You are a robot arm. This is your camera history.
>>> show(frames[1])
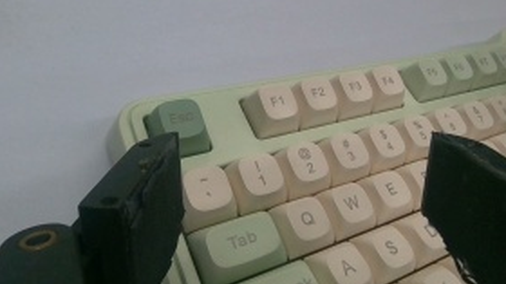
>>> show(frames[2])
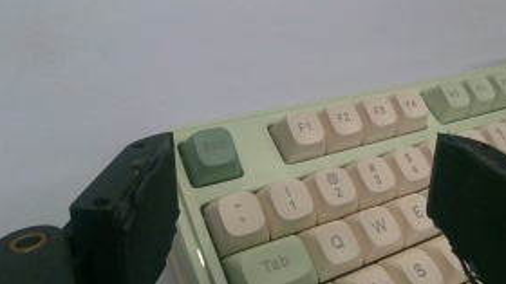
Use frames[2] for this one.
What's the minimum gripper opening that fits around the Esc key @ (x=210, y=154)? 19 mm
